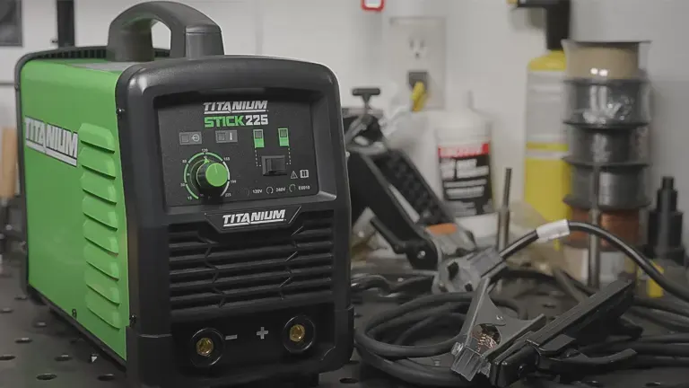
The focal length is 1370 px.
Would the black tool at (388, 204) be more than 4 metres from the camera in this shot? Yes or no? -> No.
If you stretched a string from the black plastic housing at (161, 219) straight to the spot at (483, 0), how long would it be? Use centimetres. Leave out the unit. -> 76.7
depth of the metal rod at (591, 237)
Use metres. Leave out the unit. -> 1.495
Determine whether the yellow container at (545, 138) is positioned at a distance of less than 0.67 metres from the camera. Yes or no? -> No.
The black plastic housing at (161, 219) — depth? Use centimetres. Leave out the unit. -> 110.0
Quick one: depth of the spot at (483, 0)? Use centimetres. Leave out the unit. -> 174.4
